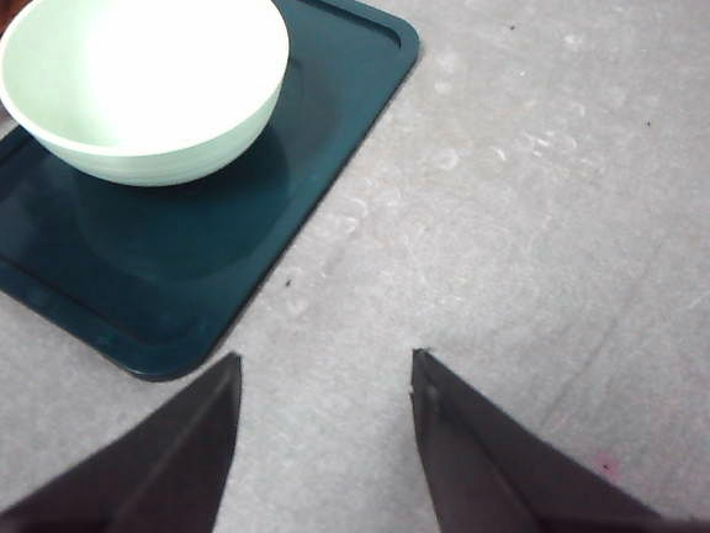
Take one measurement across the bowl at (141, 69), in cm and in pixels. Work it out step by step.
Actual size ≈ 12.9 cm
Edge pixels: (3, 34), (275, 102)
Size in pixels = √((275 − 3)² + (102 − 34)²) = 280 px
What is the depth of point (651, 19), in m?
0.388
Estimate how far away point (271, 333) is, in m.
0.258
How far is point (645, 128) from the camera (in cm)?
33.4
